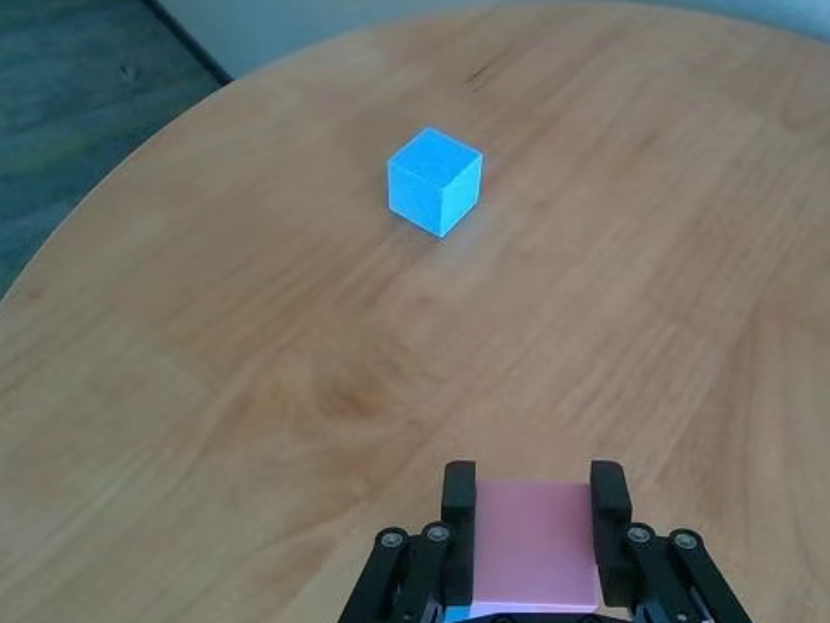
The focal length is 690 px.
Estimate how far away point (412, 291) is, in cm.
29.3
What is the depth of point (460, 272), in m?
0.302
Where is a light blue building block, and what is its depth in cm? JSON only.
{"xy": [436, 170], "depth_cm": 29.5}
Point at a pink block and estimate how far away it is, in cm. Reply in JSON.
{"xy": [535, 552], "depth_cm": 15.5}
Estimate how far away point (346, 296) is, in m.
0.288
